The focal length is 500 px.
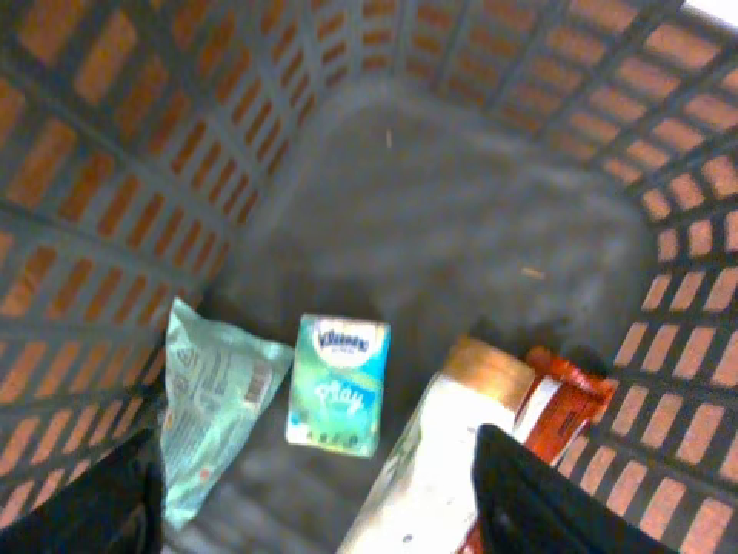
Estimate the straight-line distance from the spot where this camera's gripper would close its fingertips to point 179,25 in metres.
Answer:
0.148

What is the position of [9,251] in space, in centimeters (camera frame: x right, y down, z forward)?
(-11.0, -0.8, 14.3)

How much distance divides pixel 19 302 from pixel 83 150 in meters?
0.056

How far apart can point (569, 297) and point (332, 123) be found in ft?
0.613

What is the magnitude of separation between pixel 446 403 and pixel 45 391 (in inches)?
7.62

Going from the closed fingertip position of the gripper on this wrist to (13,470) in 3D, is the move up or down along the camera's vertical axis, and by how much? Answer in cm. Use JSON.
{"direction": "down", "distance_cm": 4.8}

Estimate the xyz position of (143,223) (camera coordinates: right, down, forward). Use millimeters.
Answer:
(-95, -22, 203)

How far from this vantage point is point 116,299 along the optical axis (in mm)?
212

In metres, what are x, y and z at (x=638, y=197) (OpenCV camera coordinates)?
(0.160, -0.047, 0.314)

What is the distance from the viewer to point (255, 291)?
315 millimetres

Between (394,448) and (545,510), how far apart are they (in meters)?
0.242

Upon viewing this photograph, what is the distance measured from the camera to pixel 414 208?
1.068 ft

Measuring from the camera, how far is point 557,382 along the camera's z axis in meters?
0.296

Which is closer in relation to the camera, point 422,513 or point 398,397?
point 422,513

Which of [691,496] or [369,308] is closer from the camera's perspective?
[691,496]

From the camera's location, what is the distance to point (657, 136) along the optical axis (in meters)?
0.270

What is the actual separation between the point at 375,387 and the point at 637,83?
202mm

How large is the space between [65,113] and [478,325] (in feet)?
0.831

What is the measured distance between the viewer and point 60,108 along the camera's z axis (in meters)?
0.135

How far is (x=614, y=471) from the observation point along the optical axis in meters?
0.255

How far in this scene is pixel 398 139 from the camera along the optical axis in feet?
1.080

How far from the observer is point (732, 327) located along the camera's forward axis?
0.788ft

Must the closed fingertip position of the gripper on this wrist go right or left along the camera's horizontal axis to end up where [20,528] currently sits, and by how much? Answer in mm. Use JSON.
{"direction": "left", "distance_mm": 33}

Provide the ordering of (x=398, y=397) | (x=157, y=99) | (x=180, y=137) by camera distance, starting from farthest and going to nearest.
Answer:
(x=398, y=397) > (x=180, y=137) > (x=157, y=99)

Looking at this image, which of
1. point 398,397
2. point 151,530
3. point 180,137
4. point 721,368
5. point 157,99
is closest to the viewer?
point 151,530

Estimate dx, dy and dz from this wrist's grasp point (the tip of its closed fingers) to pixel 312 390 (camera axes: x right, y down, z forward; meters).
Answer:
(-0.022, 0.031, 0.189)
